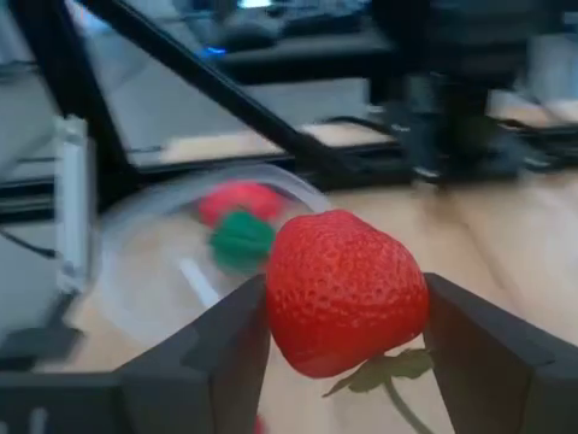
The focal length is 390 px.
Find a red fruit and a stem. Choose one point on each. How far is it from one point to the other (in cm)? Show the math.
Red fruit: at (347, 295), depth ≈ 8.3 cm
Stem: at (390, 387), depth ≈ 23.0 cm
Offset in the image plane ≈ 9.2 cm
Depth offset = 23.0 − 8.3 = 14.7 cm
Straight-line distance = √(offset in the image plane² + depth offset²) = √(9.2² + 14.7²) = 17.3 cm
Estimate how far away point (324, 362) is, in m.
0.086
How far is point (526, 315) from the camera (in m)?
0.262
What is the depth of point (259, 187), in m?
0.333
